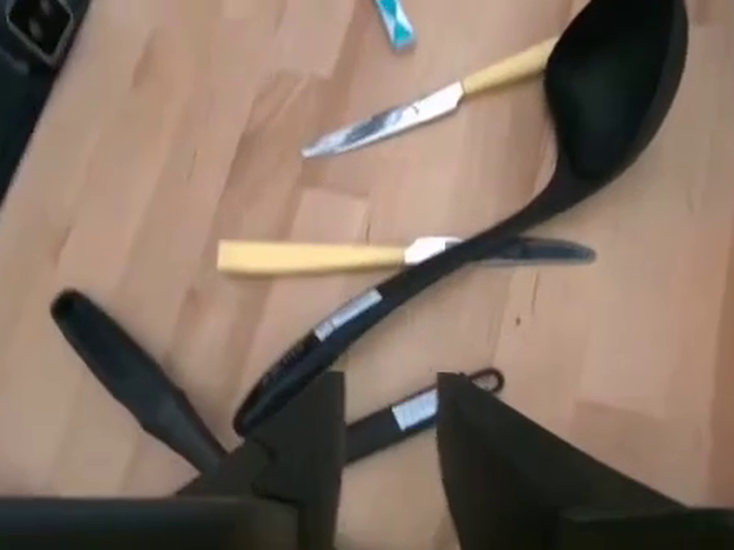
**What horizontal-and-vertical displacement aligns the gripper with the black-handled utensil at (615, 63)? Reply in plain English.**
Translate 130 mm to the right and 74 mm up.

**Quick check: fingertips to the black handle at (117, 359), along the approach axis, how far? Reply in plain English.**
About 172 mm.

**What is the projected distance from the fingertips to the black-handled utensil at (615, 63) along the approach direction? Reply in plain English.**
About 210 mm.

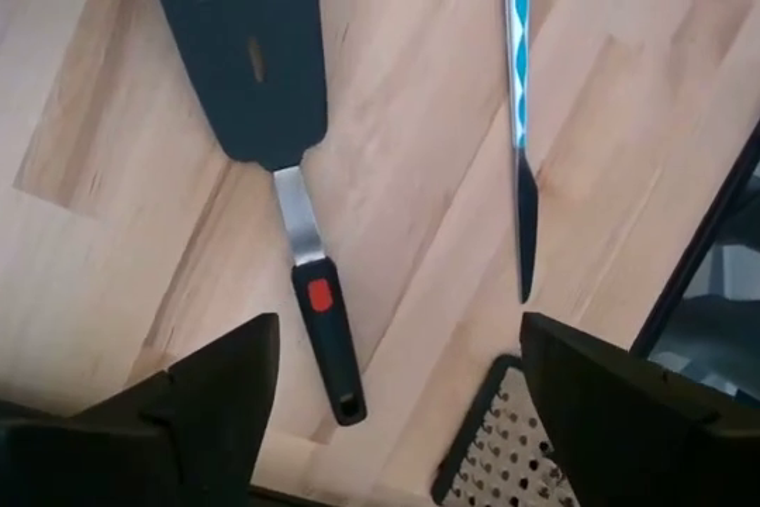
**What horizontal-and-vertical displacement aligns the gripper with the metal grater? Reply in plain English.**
Translate 81 mm to the right and 179 mm down.

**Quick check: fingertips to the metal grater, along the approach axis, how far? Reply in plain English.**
About 137 mm.

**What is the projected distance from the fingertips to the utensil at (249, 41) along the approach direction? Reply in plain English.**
About 157 mm.

